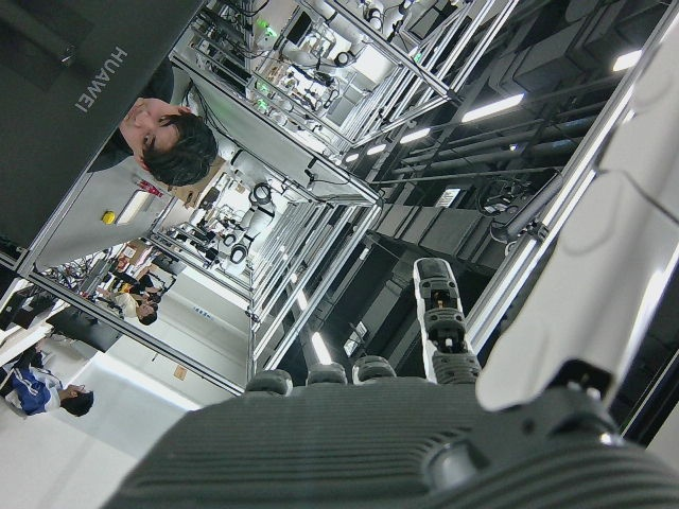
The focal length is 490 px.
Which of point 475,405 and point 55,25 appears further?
point 55,25

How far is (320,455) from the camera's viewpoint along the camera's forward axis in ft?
0.301

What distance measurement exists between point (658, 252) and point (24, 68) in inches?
33.18

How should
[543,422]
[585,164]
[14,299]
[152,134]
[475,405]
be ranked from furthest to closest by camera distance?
[14,299] > [152,134] > [585,164] > [475,405] > [543,422]

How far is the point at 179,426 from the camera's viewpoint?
0.099 m

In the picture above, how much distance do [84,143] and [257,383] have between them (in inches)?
27.42

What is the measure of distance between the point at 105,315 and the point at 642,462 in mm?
2369

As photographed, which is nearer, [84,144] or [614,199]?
[614,199]

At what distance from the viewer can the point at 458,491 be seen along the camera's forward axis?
0.082 metres

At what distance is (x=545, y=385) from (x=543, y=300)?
0.051ft

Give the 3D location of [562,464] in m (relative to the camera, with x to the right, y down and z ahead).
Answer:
(0.035, 0.032, 0.077)

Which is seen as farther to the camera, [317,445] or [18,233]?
[18,233]

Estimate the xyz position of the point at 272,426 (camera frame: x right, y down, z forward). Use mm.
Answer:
(-14, 34, 99)

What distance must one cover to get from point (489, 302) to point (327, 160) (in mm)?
1741

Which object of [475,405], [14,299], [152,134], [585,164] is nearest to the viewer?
[475,405]

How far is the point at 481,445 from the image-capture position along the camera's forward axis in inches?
3.43

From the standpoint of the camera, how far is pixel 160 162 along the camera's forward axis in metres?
1.039

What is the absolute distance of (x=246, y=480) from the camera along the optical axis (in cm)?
8.7

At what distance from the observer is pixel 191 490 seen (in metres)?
0.086

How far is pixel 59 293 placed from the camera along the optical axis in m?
2.082

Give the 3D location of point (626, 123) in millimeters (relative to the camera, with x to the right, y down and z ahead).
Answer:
(53, -25, 90)

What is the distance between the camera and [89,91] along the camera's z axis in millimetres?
713

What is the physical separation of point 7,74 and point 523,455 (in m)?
0.852
